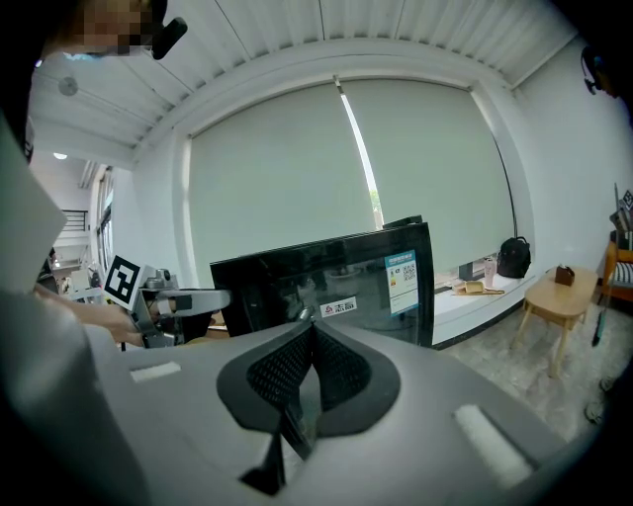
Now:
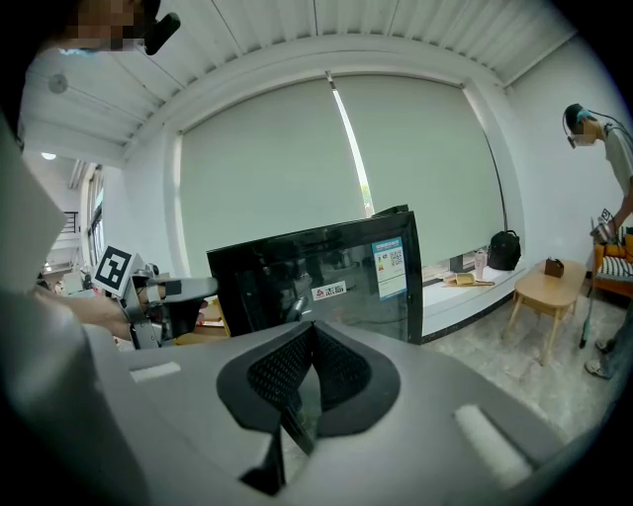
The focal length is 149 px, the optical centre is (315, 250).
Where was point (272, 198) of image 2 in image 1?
[280, 203]
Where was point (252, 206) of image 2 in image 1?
[260, 211]
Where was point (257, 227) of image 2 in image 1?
[264, 232]
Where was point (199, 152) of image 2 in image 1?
[208, 157]
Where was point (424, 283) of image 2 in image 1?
[435, 294]
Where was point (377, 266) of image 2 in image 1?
[389, 281]
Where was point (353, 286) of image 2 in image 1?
[363, 300]
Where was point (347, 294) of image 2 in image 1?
[357, 310]
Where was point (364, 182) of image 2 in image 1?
[373, 187]
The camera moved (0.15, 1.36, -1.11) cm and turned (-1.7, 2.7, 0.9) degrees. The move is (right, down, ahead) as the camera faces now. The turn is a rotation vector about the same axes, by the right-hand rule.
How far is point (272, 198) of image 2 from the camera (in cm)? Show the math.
Match in image 1: (280, 203)
Lens distortion: small
Without the rotation = (280, 203) rotated by (1.7, -2.7, -0.9) degrees = (271, 198)
Disparity in x = 271 - 272 = -1 px, too small to triangulate
Depth by eye ≈ 106.6 cm
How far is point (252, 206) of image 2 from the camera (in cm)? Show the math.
Match in image 1: (260, 211)
Lens distortion: small
Without the rotation = (260, 211) rotated by (1.7, -2.7, -0.9) degrees = (251, 206)
Disparity in x = 251 - 252 = -1 px, too small to triangulate
Depth by eye ≈ 107.8 cm
